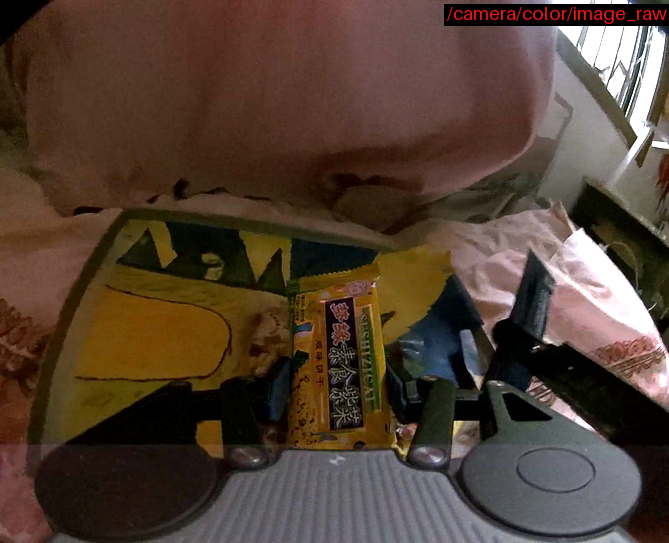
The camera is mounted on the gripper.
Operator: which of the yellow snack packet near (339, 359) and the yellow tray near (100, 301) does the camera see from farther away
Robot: yellow tray
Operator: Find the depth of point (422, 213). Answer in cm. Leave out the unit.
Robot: 48.8
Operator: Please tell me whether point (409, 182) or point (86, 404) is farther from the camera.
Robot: point (409, 182)
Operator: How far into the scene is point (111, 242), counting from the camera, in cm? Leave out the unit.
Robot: 21.3
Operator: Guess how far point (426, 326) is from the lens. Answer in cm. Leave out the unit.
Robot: 30.7
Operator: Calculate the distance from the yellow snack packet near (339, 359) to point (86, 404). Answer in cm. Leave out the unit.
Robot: 16.6
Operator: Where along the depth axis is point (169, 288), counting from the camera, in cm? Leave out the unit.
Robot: 23.3
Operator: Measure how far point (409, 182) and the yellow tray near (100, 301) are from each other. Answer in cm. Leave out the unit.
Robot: 38.9
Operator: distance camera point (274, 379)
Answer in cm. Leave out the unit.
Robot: 10.7
